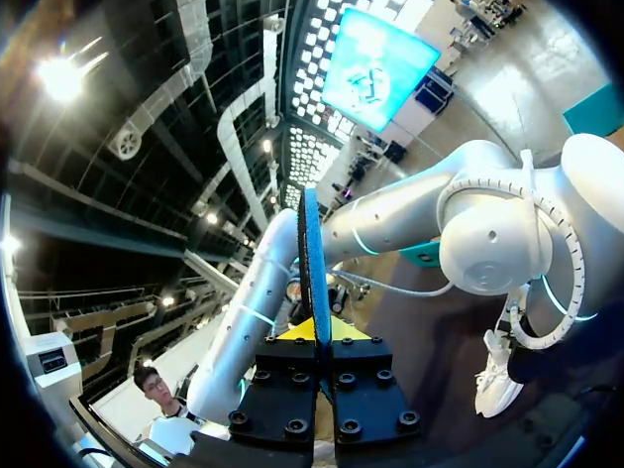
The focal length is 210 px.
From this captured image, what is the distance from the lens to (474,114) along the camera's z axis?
2256mm

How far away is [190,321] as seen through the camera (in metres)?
6.628

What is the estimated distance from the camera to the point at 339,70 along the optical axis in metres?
1.235

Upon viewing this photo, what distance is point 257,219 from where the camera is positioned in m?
7.770

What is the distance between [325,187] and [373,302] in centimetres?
553.7

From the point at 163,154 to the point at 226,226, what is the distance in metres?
3.964

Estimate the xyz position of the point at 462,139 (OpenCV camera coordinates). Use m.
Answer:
(2.350, -1.546, 2.435)

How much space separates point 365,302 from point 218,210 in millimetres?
5942

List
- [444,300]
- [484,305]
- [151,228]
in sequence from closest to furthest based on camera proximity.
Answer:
[484,305] → [444,300] → [151,228]

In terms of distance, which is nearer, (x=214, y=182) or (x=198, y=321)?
(x=214, y=182)

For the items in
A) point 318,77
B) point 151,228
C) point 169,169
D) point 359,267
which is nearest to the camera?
point 359,267

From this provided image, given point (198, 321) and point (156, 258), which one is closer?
point (156, 258)

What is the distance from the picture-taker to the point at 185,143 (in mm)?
4279

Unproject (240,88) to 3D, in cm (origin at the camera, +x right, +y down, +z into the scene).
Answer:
(-207.0, -406.1, 456.4)

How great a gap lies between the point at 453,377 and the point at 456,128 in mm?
4053

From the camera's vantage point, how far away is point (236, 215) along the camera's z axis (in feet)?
25.523

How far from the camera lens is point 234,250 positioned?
7805mm

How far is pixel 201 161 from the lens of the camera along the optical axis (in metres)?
5.243

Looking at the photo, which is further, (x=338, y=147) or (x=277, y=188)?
(x=277, y=188)

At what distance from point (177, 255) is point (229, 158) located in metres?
3.474

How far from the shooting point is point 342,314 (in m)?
3.341

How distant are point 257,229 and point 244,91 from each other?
5077mm

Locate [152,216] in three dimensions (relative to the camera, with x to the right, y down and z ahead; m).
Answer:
(-4.388, -0.511, 4.467)
